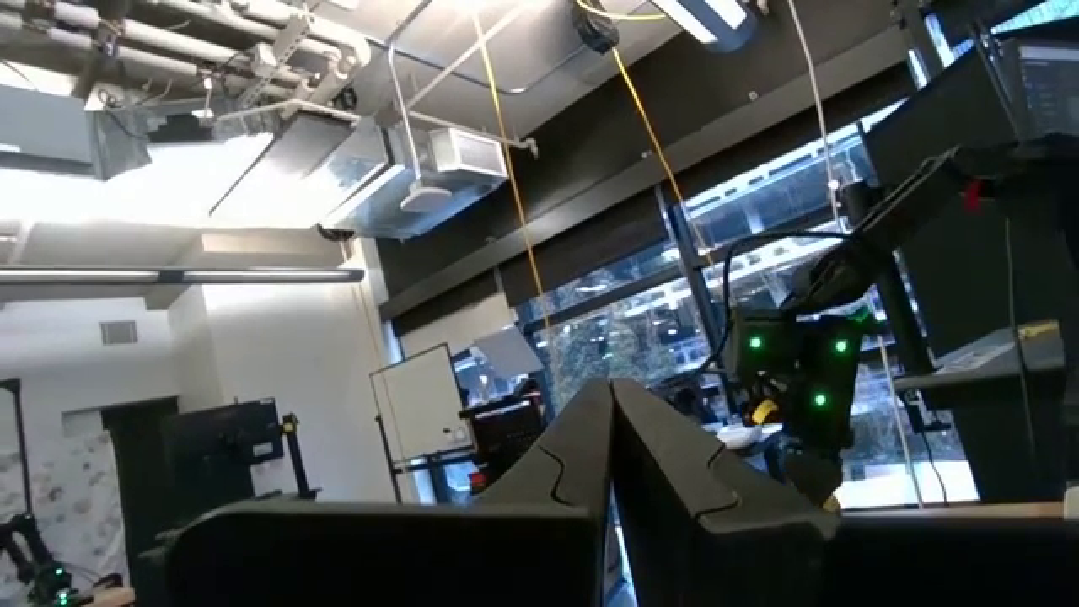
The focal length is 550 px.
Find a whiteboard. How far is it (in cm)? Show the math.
Location: (417, 395)
Endpoints: (408, 358), (432, 453)
Apparent size = sqrt((432 - 408)^2 + (453 - 358)^2) = 98 px
True size ≈ 78.6 cm
Distance from the camera = focal length * true size / apparent size = 550 * 78.6 / 98 = 441.1 cm
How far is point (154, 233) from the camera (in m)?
3.842
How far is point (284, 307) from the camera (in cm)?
439.5
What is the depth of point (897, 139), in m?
1.839
